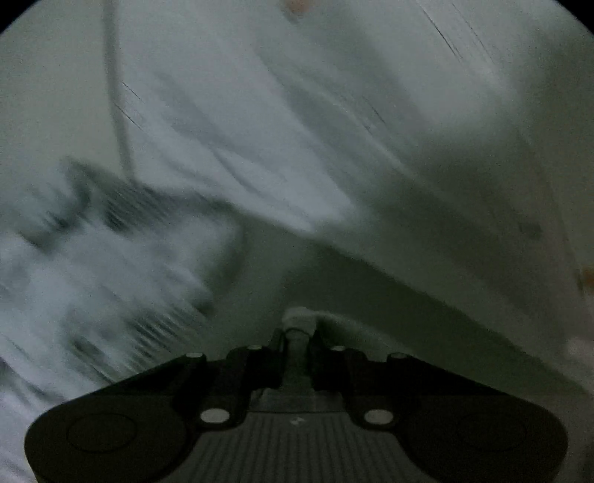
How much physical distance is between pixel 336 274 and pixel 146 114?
1.311ft

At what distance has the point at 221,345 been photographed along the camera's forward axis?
23.9 cm

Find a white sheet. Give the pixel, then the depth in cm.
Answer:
(334, 130), 27.4 cm

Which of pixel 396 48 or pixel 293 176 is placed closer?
pixel 396 48

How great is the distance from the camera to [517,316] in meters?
0.256

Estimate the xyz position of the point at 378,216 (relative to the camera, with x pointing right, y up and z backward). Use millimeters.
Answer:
(92, 55, -309)

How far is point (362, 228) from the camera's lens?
0.332m

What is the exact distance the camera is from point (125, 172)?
40.1cm

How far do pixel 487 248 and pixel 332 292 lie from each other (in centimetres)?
18.2

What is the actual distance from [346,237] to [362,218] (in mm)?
38

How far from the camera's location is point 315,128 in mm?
284

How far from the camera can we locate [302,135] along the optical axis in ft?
0.978

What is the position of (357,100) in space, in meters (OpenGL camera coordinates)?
(0.058, 0.166, -0.240)

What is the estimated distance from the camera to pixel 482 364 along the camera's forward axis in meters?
0.247

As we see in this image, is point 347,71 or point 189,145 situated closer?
point 347,71

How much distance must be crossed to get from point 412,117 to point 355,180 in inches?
3.97

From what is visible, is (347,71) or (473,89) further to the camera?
(347,71)

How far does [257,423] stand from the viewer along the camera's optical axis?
57mm
